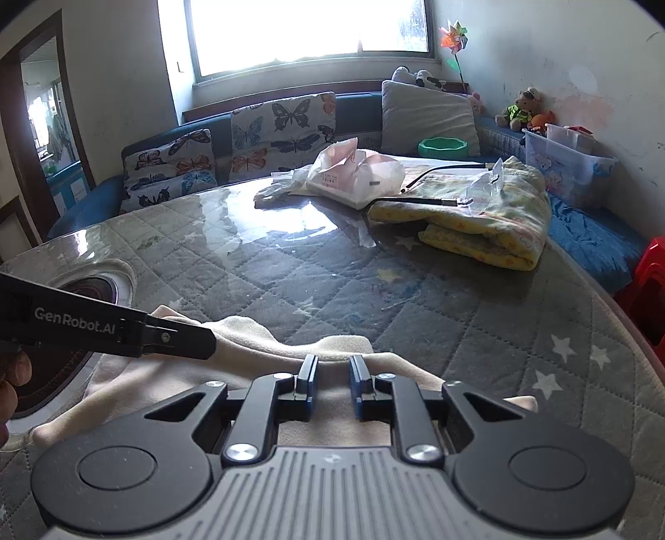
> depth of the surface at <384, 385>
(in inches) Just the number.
3.7
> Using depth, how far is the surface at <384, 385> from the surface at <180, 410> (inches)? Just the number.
2.5
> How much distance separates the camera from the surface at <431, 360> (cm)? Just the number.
19.2
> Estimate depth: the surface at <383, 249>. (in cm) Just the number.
30.0
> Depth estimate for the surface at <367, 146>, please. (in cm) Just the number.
171.0
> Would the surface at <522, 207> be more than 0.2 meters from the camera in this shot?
Yes.
